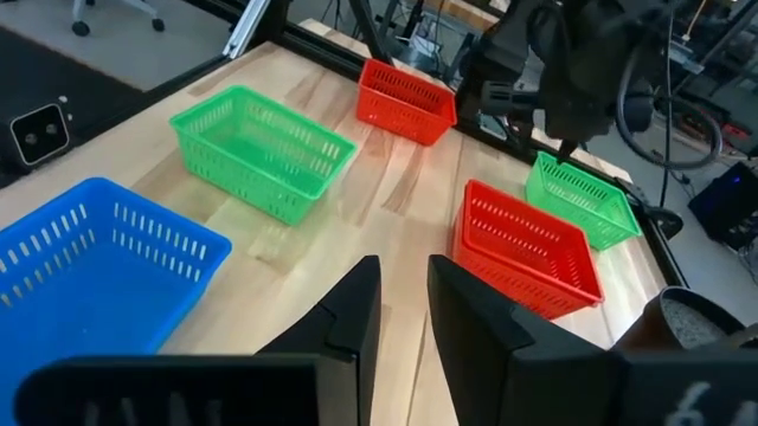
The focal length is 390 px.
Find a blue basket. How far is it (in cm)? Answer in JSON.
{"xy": [111, 262], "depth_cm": 28.9}
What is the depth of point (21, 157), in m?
0.31
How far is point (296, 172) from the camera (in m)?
0.44
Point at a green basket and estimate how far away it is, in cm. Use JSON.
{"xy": [254, 147], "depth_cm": 44.4}
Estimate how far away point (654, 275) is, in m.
0.58
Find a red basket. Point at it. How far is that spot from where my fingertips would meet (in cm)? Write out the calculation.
Where the fingertips would meet: at (413, 280), depth ≈ 10.9 cm
Red basket: at (406, 105), depth ≈ 55.0 cm
Forward = object depth − fingertip depth = 55.0 − 10.9 = 44.1 cm
Right of the fingertips ≈ 3.4 cm
Down from the fingertips ≈ -17.3 cm
Distance = √(forward² + right² + down²) = √(44.1² + 3.4² + (-17.3)²) = 47.5 cm
